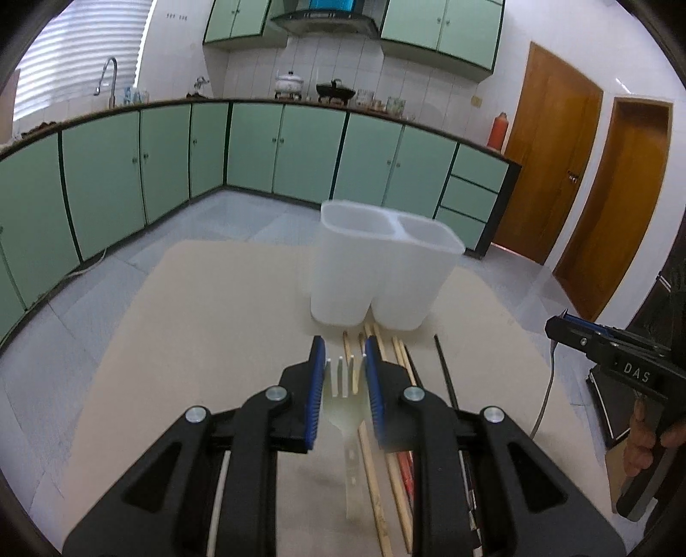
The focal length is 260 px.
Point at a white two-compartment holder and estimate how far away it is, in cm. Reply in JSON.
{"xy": [382, 270], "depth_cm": 26.2}
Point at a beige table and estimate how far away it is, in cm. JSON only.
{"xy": [193, 343], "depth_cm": 23.6}
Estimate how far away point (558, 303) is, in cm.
158.1
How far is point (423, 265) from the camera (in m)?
0.254
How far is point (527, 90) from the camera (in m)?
1.361
